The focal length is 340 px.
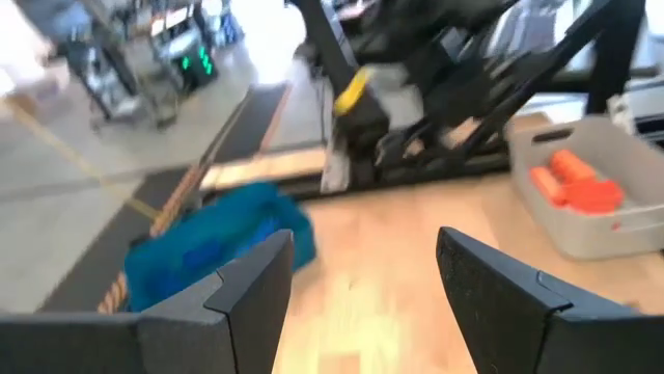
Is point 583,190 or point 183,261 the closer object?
point 583,190

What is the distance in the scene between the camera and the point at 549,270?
39.8 centimetres

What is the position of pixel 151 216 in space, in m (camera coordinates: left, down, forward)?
(1.258, 0.181, 2.300)

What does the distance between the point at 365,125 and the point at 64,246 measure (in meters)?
2.611

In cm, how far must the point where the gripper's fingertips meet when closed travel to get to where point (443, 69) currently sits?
28.7

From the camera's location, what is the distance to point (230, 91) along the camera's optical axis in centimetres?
409.5

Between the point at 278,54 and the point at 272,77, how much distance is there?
92.8 centimetres

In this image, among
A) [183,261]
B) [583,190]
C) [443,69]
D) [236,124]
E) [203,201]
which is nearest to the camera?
[443,69]

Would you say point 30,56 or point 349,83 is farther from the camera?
point 30,56

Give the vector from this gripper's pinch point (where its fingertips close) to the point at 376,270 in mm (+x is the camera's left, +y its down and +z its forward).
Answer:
(-47, 91, 352)

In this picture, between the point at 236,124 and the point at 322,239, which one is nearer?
the point at 322,239

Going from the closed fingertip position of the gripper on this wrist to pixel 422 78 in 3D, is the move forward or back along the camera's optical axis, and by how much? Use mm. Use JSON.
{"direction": "forward", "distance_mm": 236}

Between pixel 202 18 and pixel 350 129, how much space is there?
543.0 cm

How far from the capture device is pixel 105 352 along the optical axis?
3.6 centimetres

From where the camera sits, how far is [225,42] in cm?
530.7

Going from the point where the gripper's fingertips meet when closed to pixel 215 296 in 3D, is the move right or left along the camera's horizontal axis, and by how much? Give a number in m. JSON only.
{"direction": "left", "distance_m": 0.033}

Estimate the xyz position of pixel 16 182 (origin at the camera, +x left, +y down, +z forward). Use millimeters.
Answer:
(3227, -81, 3366)

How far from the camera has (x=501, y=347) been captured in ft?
0.238

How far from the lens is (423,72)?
1.127 ft

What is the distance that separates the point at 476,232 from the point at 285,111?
2933 mm

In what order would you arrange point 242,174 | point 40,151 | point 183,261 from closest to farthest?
point 183,261
point 242,174
point 40,151

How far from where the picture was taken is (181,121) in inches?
146.27

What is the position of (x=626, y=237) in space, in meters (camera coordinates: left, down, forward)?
(-0.323, 0.052, 0.368)

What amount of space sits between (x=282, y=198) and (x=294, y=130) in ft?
7.768

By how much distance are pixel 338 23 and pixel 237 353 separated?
21.10 inches

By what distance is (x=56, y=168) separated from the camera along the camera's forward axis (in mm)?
3442

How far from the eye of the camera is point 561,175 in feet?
1.576
